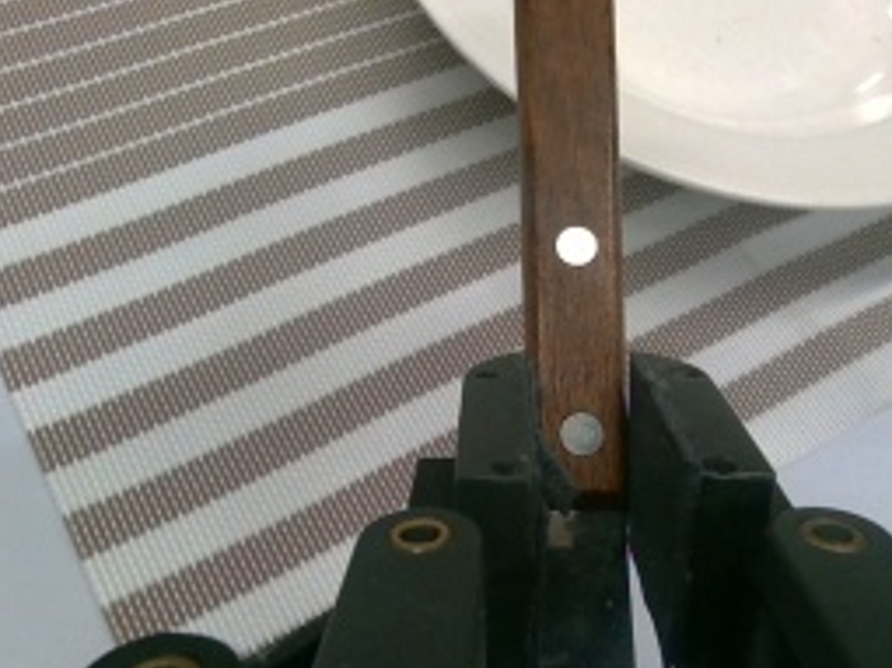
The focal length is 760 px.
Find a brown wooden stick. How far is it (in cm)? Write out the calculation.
Location: (592, 375)
Endpoints: (522, 249), (616, 246)
Apparent size = √((616 - 522)² + (249 - 246)²) = 94 px
True size ≈ 1.3 cm
Depth = focal length · true size / apparent size = 760 · 1.3 / 94 = 10.5 cm
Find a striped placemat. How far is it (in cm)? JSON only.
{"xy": [218, 162], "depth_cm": 20.7}
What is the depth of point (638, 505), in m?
0.09
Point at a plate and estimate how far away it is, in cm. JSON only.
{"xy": [816, 99], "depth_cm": 23.0}
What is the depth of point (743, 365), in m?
0.20
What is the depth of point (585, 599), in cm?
9.4
